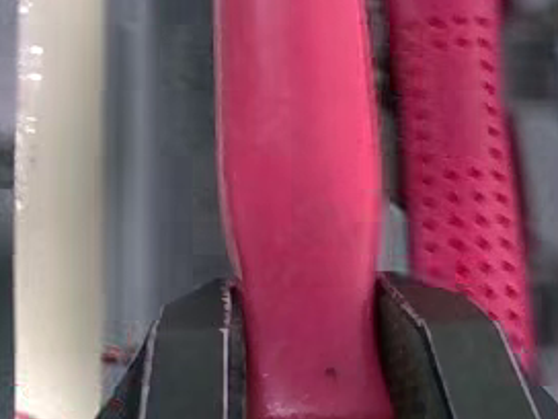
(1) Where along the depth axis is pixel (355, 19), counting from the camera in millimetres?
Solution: 107 millimeters
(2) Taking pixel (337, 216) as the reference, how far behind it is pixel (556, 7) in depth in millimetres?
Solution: 79 millimeters
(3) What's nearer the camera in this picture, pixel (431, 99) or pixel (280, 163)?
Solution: pixel (280, 163)
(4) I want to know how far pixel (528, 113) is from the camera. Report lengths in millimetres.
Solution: 169 millimeters
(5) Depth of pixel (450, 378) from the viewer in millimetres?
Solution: 70 millimeters
